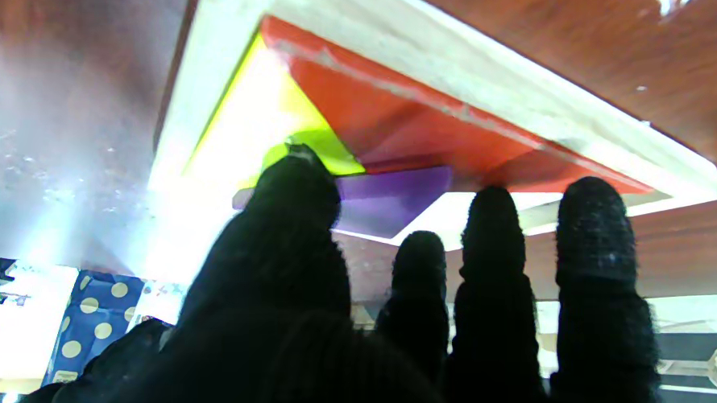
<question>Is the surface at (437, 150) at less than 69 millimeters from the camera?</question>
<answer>no</answer>
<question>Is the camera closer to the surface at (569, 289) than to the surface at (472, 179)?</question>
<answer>yes</answer>
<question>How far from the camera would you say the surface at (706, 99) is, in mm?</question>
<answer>108 millimeters</answer>
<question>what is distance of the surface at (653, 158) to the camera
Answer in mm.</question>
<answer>123 millimeters</answer>
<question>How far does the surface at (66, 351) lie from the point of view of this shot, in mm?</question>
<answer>806 millimeters</answer>
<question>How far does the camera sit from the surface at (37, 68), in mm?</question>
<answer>123 millimeters</answer>
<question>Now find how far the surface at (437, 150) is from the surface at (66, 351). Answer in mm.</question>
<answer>920 millimeters</answer>
